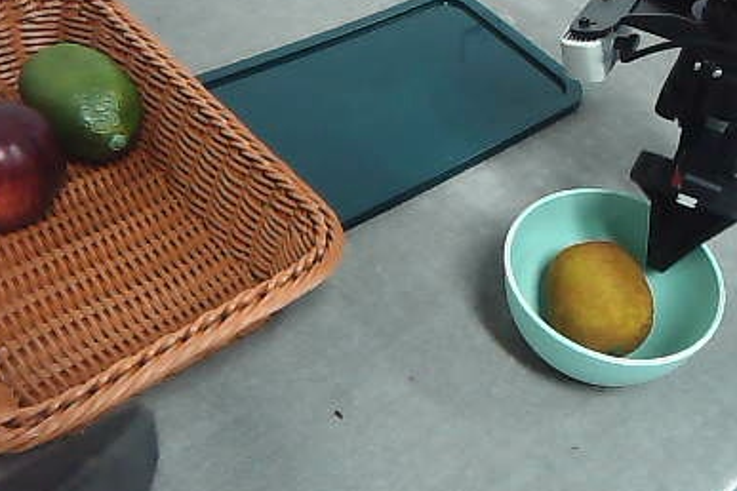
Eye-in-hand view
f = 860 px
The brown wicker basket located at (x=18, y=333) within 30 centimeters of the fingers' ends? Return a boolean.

false

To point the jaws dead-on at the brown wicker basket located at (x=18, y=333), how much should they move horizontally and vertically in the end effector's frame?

left by 22.7 centimeters; down by 13.3 centimeters

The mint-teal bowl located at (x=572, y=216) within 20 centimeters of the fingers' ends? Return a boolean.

false

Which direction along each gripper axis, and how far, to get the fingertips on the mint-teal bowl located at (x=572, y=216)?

right by 5.3 centimeters; down by 10.5 centimeters; forward by 36.6 centimeters

